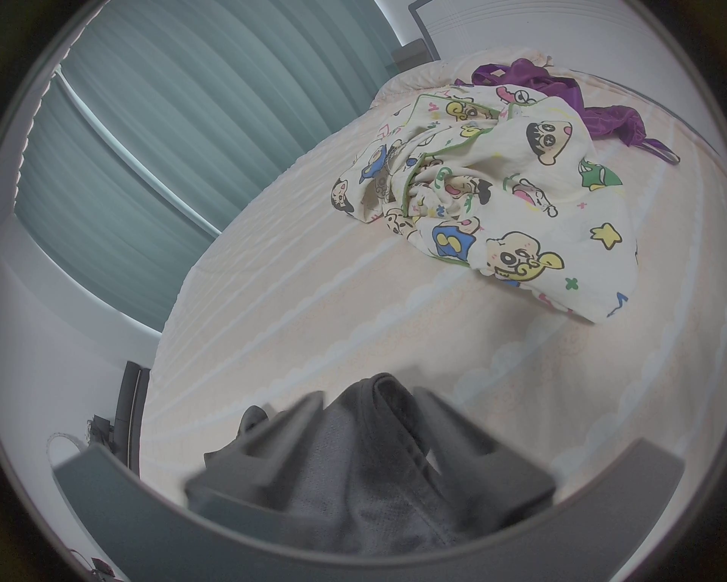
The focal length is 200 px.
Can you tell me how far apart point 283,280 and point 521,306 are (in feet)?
0.930

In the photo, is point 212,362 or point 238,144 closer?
point 212,362

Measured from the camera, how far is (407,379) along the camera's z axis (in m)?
0.129

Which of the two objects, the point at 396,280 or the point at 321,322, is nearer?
the point at 396,280

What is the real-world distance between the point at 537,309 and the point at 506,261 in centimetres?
4.7

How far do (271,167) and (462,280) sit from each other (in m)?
1.411

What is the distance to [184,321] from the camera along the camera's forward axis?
538 millimetres

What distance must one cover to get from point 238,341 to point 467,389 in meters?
0.303

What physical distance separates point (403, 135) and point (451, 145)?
6.2 centimetres

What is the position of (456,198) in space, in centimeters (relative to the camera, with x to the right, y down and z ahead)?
(7.9, -7.9, 14.8)

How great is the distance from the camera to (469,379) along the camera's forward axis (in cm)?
10.9

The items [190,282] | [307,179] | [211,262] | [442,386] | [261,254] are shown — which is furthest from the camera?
[190,282]

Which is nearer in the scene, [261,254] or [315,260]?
[315,260]

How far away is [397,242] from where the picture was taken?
0.201 m

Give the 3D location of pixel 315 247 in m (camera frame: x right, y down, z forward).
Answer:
(-0.070, -0.063, 0.279)

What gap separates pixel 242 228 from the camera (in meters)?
0.660

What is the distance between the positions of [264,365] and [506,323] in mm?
245

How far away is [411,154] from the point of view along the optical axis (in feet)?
0.545

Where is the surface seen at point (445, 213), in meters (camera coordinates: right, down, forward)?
(0.068, -0.064, 0.148)

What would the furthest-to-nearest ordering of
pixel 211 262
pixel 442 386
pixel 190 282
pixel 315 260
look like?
1. pixel 190 282
2. pixel 211 262
3. pixel 315 260
4. pixel 442 386

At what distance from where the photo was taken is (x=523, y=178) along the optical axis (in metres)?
0.122

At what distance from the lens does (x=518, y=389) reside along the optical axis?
0.298 feet

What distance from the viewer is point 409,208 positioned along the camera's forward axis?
0.182 metres
